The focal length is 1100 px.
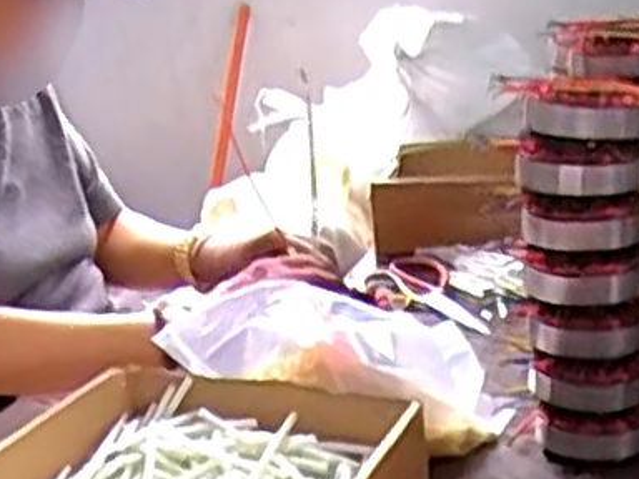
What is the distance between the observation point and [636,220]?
75.7 cm

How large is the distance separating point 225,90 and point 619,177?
1.405 metres

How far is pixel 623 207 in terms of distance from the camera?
2.478 ft

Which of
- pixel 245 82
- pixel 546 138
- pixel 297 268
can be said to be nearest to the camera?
pixel 546 138

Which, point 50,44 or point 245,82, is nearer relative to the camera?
point 50,44

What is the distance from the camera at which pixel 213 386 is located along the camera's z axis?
30.63 inches

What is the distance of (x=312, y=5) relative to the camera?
6.657ft

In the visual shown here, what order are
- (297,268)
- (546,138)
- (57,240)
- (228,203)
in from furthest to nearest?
(228,203), (57,240), (297,268), (546,138)

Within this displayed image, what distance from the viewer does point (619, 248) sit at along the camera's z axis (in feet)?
2.502

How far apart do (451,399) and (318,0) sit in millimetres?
1353

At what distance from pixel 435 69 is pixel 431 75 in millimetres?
15

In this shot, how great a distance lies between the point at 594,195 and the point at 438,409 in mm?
188

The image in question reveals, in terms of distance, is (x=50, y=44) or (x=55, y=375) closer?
(x=55, y=375)

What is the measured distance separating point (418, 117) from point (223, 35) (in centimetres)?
70.3

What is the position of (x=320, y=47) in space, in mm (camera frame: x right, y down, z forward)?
(2, -349, 2018)

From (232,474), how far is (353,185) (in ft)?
2.607

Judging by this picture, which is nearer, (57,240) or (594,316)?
(594,316)

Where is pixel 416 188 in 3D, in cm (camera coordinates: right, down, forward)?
(11.8, -6.2, 134.2)

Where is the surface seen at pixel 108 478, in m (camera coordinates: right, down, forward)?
(-0.138, 0.157, 0.725)

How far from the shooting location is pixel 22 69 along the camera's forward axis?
3.648ft

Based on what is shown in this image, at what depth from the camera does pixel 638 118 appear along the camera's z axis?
753mm

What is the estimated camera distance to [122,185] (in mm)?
2140

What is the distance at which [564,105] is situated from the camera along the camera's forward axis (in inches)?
29.35
